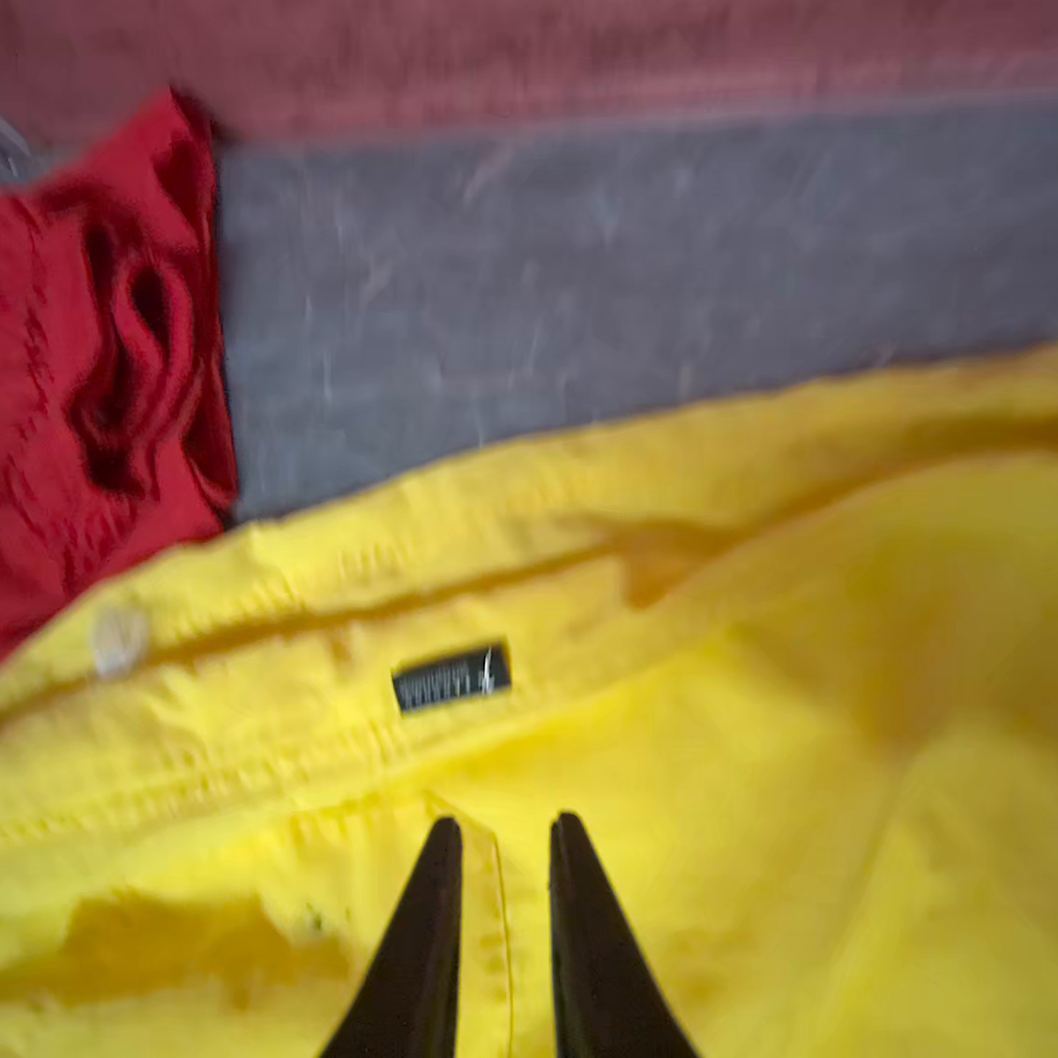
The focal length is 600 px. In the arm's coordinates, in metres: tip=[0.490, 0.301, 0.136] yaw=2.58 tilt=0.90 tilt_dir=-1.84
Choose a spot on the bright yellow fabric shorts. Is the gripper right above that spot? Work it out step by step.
Bright yellow fabric shorts: pixel (926, 651)
Where the gripper would land: (614, 812)
Gap right in the image ≈ 0.099 m
Gap up in the image ≈ 0.042 m
Image right, in the arm's axes = (cos(yaw), sin(yaw)) = (cos(2.58), sin(2.58)) = (-0.846, 0.533)
Image up, in the arm's axes = (-sin(yaw), cos(yaw)) = (-0.533, -0.846)
Move = gap right × image right + gap up × image up = 0.099 × (-0.846, 0.533) + 0.042 × (-0.533, -0.846) = (-0.106, 0.017) m
Target = tip + move = (0.490, 0.301) + (-0.106, 0.017) = (0.384, 0.318) m
Distance to move = √((-0.106)² + 0.017²) = 0.107 m
Lined up (within 0.02 m)? 0.107 ≥ 0.02, so no
